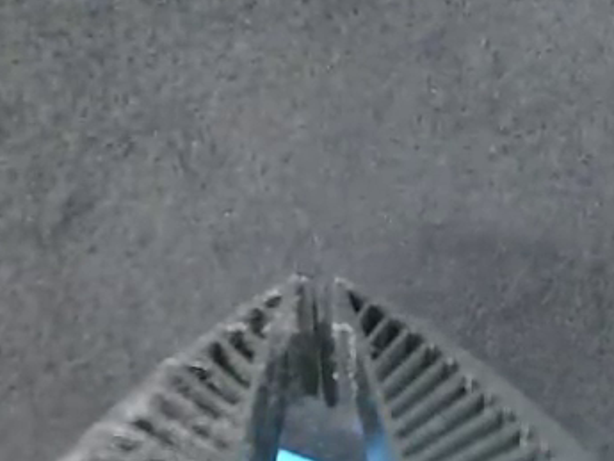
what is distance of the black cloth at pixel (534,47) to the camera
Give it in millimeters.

153 millimeters

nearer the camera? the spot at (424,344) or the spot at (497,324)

the spot at (424,344)

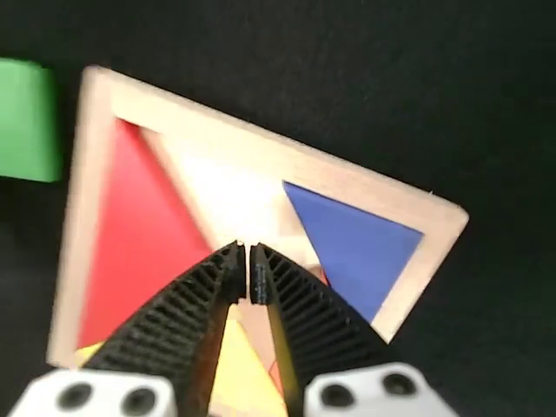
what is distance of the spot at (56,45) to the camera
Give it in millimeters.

121 millimeters

